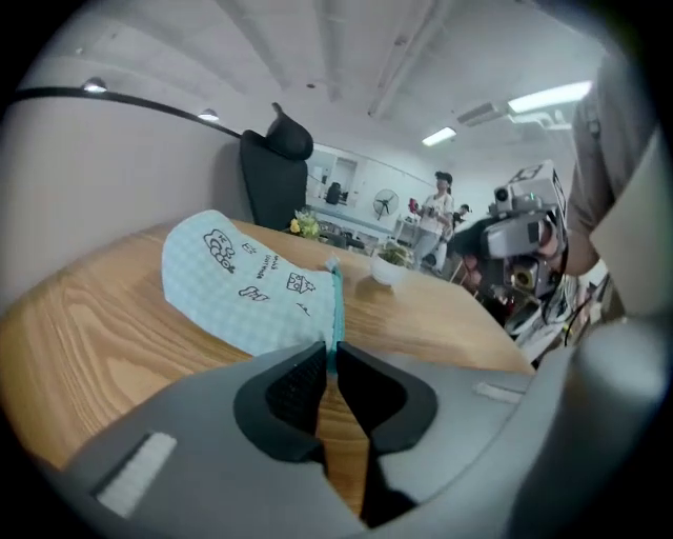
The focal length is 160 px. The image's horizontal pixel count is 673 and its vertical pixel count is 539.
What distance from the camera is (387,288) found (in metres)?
0.279

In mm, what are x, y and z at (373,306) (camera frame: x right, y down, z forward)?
(60, 60, 219)

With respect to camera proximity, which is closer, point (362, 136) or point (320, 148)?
point (362, 136)

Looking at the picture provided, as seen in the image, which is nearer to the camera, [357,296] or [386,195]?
[357,296]

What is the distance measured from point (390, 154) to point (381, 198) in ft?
4.701

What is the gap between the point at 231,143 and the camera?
38.0 cm

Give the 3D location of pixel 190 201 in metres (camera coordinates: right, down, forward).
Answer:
(-0.371, -0.167, 0.316)

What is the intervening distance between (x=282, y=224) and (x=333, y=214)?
0.474 metres

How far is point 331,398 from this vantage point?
102 mm

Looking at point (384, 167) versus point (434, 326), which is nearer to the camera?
point (434, 326)

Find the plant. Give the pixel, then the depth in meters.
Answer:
[391, 256], 0.265 meters

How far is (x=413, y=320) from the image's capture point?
0.212 metres

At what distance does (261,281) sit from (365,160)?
5304 millimetres

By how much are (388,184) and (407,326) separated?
207.52 inches

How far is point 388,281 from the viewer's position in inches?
10.85

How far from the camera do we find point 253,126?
3691 mm

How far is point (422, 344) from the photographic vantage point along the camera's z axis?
173 millimetres

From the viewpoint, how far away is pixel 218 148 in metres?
0.338
